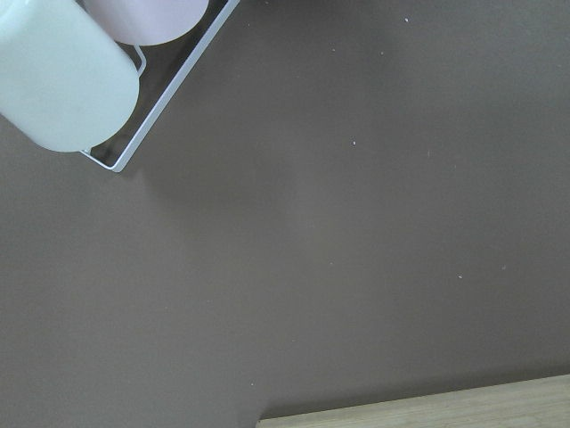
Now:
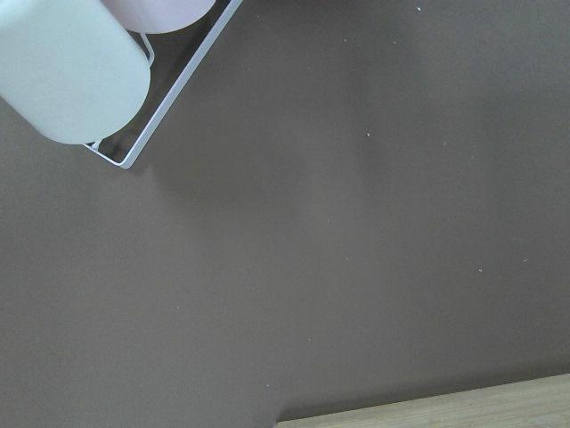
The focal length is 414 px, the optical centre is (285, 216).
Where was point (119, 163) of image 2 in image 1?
[111, 167]
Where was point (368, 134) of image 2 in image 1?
[354, 142]
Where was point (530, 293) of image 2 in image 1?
[508, 300]
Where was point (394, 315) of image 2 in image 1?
[376, 318]
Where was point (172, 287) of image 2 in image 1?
[161, 288]
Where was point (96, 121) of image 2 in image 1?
[86, 131]
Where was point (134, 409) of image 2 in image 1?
[122, 405]
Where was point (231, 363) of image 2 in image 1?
[216, 362]
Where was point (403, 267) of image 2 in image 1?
[385, 273]
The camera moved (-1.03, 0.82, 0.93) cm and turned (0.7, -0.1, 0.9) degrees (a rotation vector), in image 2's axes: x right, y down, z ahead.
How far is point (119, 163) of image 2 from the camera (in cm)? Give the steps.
In image 1: (111, 167)
Lens distortion: small
Corrected for the turn = (111, 167) rotated by (-0.7, 0.1, -0.9) degrees = (111, 175)
Parallax in y = 175 − 163 = 12 px
Pixels from centre = 175 − 216 = -41 px
Depth = (focal length × move down − pixels from centre × move ahead) / parallax = (414 × 0.82 − (-41) × 0.93) / 12 = (339.48 − (-38.13)) / 12 = 377.61 / 12 = 31.5 cm
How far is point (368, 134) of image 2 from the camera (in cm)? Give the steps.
In image 1: (354, 142)
Lens distortion: small
Corrected for the turn = (354, 142) rotated by (-0.7, 0.1, -0.9) degrees = (353, 146)
Parallax in x = 353 − 368 = -15 px
Pixels from centre = 353 − 285 = 68 px
Depth = (focal length × move right − pixels from centre × move ahead) / parallax = (414 × (-1.03) − 68 × 0.93) / (-15) = (-426.42 − 63.24) / (-15) = -489.66 / (-15) = 32.6 cm
